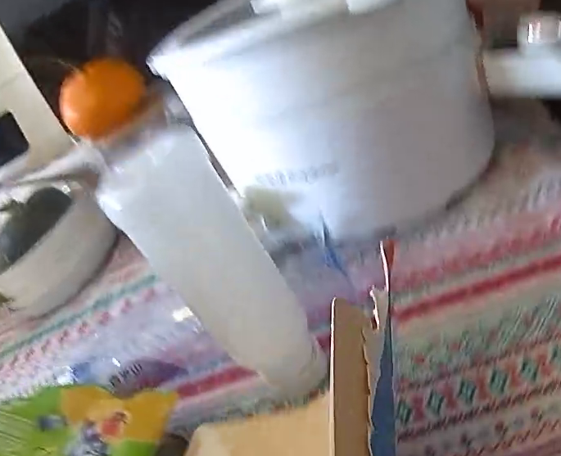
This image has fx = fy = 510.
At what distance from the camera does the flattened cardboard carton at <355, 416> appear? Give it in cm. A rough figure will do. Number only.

10

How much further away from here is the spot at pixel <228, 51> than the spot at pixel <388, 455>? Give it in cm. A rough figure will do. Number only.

16

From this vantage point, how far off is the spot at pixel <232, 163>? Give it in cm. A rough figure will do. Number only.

34

